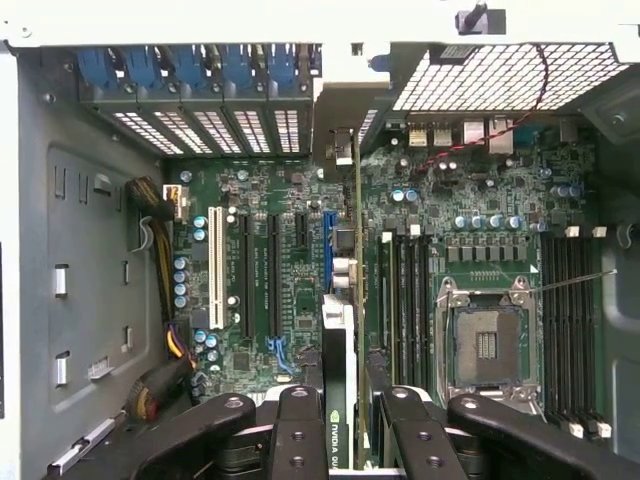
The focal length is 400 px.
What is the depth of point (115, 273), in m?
0.217
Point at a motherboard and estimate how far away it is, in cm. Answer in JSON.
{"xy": [270, 201], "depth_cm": 28.9}
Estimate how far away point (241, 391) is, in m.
0.285
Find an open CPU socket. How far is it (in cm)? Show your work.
Pixel: (487, 346)
Edge pixels: (434, 346), (537, 344)
Apparent span = √((537 − 434)² + (346 − 344)²) = 103 px
Actual span ≈ 7.8 cm
Depth = focal length × actual span ÷ apparent span = 400 × 7.8 ÷ 103 = 30.3 cm
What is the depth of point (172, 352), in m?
0.256
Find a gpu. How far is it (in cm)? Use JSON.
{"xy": [337, 368], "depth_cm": 13.2}
